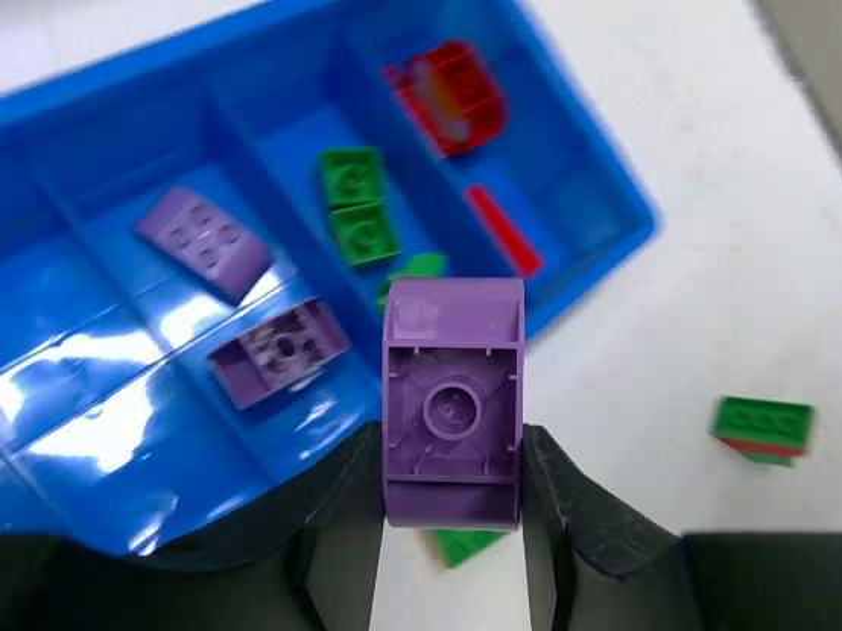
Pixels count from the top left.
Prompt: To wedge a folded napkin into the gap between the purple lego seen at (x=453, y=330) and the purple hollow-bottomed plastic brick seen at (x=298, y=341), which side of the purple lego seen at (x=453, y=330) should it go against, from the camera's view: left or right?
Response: left

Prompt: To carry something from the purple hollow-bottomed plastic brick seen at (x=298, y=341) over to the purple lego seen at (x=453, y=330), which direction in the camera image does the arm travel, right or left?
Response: right

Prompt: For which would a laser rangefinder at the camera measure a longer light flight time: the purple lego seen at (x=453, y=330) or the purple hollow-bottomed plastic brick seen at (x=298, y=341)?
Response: the purple hollow-bottomed plastic brick

